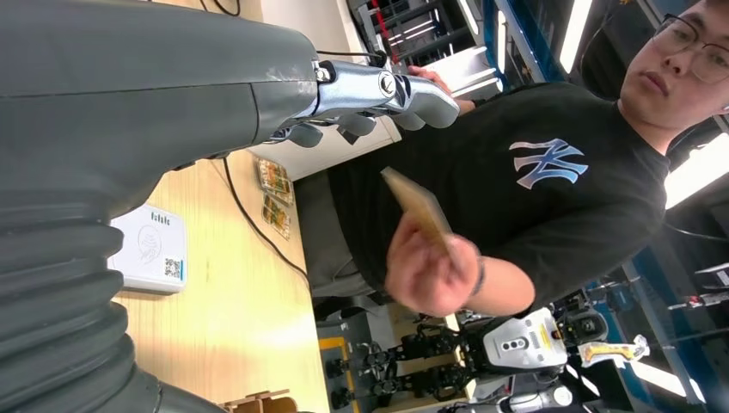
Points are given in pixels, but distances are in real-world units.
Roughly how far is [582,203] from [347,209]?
0.41 meters

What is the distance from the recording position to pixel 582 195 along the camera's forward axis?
57.9 centimetres

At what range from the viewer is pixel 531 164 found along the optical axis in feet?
2.04

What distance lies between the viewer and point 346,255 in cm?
73.8

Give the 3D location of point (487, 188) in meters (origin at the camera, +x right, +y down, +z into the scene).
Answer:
(0.211, -0.027, 0.637)

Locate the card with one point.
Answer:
(418, 206)

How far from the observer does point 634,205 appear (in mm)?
563

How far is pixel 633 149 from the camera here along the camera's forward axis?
0.60 m

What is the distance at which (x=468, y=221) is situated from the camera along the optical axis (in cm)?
64.1

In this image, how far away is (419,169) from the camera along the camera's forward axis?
2.306 ft

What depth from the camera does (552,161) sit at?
613 millimetres

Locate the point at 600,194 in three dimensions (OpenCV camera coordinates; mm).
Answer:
(367, -15, 574)
